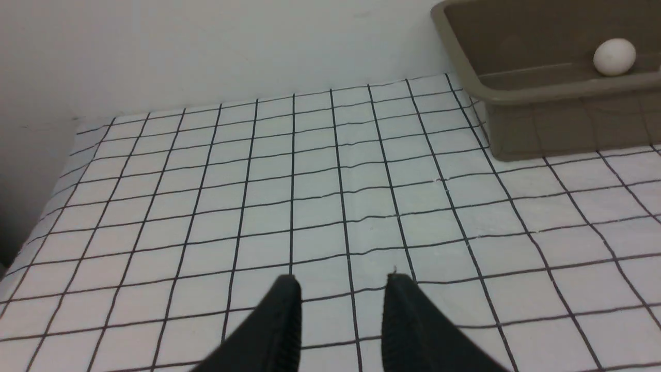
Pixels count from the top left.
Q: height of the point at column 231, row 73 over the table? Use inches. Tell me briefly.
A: Relative to the table, the height of the point at column 231, row 73 is 1.5 in.
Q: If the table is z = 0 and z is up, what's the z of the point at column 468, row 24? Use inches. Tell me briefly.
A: Measured up from the table, the point at column 468, row 24 is at 2.6 in.
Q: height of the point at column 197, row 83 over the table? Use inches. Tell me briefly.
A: Measured up from the table, the point at column 197, row 83 is at 1.2 in.
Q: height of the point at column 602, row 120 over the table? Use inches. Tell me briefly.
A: The point at column 602, row 120 is 1.8 in above the table.
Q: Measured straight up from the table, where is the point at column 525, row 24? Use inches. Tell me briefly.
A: Measured up from the table, the point at column 525, row 24 is at 2.3 in.
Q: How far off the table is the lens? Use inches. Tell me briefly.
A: The camera is 11.3 in above the table.
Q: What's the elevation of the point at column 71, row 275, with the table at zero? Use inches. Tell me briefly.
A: Relative to the table, the height of the point at column 71, row 275 is 0.0 in.
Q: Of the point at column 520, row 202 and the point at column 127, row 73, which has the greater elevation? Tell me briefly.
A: The one that's higher is the point at column 127, row 73.
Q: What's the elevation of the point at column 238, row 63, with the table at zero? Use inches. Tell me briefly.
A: The point at column 238, row 63 is 2.0 in above the table.
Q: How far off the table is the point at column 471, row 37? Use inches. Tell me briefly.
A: The point at column 471, row 37 is 2.0 in above the table.
